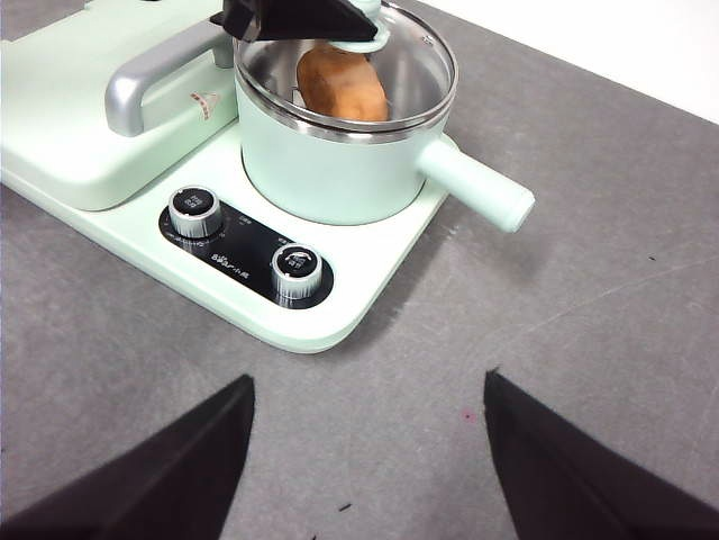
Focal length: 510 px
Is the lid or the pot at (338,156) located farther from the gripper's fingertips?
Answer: lid
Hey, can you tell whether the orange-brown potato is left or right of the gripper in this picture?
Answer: left
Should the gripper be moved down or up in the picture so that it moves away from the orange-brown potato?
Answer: down
